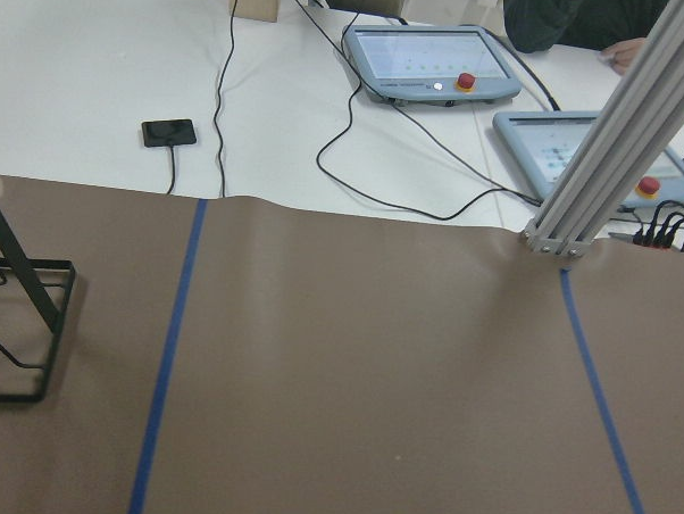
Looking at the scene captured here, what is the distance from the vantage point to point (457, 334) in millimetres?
515

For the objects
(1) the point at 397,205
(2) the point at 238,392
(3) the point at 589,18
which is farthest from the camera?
(3) the point at 589,18

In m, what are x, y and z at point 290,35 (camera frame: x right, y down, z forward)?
(-0.099, -0.424, 1.018)

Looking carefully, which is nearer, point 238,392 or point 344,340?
point 238,392

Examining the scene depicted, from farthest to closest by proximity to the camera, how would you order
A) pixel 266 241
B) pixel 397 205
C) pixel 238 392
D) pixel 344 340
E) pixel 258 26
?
1. pixel 258 26
2. pixel 397 205
3. pixel 266 241
4. pixel 344 340
5. pixel 238 392

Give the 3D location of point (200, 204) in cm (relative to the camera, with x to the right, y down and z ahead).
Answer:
(-15.3, -5.7, 57.0)

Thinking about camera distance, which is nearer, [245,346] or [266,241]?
[245,346]

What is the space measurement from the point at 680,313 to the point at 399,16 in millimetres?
888

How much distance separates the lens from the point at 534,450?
453mm

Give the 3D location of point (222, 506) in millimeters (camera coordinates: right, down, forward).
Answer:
(-90, 186, 390)

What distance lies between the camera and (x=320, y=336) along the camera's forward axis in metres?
0.492

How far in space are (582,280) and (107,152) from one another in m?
0.642

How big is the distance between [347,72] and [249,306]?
2.013 ft

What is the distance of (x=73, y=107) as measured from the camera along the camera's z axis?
2.605ft

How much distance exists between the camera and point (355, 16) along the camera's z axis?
1.105 m

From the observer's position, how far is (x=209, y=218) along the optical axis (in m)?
0.560

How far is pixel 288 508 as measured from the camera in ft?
1.297

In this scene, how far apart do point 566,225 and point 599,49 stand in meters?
0.844

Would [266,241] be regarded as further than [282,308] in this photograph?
Yes

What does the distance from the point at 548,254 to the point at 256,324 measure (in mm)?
336

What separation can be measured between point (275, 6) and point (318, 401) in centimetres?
83.8

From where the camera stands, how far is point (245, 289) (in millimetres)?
512

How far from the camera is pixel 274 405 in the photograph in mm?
444
